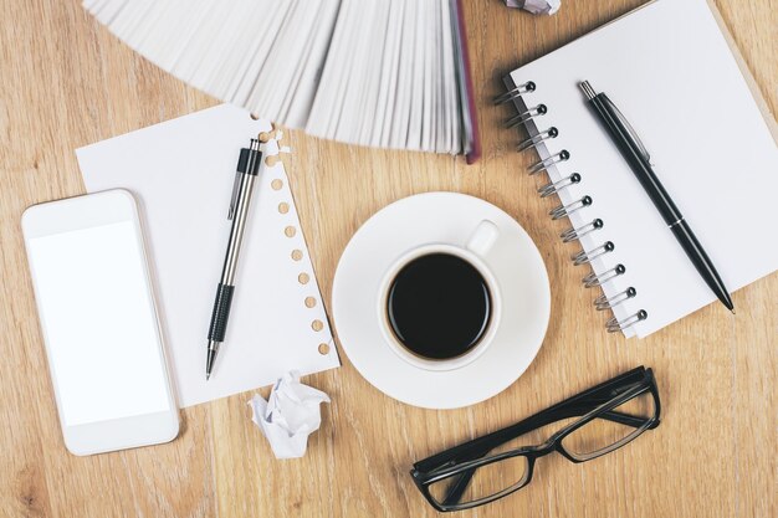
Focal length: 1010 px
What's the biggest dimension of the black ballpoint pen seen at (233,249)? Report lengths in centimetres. That's around 13.1cm.
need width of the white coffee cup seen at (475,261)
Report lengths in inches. About 2.4in.
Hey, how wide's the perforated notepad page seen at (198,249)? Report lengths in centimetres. 8.4cm, roughly.
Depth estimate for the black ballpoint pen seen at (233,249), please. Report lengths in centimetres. I'd estimate 54.3cm.
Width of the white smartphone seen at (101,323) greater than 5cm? yes
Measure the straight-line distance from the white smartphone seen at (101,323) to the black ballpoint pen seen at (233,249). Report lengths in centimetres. They're about 8.5cm apart.
